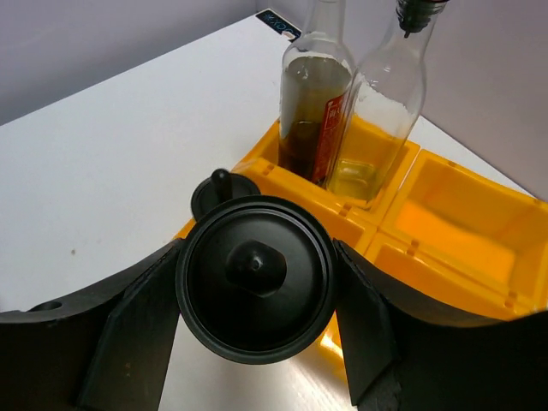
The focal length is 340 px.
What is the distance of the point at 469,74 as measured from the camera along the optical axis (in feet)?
1.355

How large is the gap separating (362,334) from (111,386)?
66 mm

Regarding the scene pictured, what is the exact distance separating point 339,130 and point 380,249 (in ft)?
0.395

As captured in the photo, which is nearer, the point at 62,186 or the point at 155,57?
the point at 62,186

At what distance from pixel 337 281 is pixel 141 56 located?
59.6 cm

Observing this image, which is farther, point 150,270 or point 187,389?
point 187,389

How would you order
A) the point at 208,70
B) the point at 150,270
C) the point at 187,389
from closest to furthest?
the point at 150,270
the point at 187,389
the point at 208,70

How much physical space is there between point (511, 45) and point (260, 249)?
1.355 feet

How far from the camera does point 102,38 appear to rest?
0.522m

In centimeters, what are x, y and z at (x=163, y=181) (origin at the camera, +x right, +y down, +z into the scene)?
(-14.3, -3.7, 43.0)

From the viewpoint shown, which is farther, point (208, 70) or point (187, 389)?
point (208, 70)

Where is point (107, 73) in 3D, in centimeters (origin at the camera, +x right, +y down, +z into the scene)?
(-28.0, -23.0, 55.7)

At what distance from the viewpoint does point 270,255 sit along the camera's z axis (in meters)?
0.109

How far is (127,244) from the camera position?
0.384m

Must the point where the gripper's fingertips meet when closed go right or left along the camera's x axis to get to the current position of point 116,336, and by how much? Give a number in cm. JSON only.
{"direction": "left", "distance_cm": 3.2}

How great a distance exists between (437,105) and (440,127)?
0.105 feet

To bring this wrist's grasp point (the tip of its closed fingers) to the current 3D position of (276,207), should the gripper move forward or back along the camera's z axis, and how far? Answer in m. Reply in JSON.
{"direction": "back", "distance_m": 0.018}

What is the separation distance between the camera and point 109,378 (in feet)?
0.252

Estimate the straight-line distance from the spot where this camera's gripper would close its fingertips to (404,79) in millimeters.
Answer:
174

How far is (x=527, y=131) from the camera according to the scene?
39.5 cm

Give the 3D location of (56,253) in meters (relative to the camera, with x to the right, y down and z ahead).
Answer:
(-0.247, 0.049, 0.376)

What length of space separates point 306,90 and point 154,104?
11.70 inches

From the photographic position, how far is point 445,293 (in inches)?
12.10

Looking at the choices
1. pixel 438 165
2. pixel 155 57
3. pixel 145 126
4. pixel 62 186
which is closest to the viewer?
pixel 438 165

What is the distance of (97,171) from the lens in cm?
43.5

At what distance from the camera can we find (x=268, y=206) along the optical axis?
13.2cm

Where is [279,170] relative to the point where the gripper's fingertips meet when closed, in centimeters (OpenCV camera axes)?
(1.2, -5.7, 19.5)
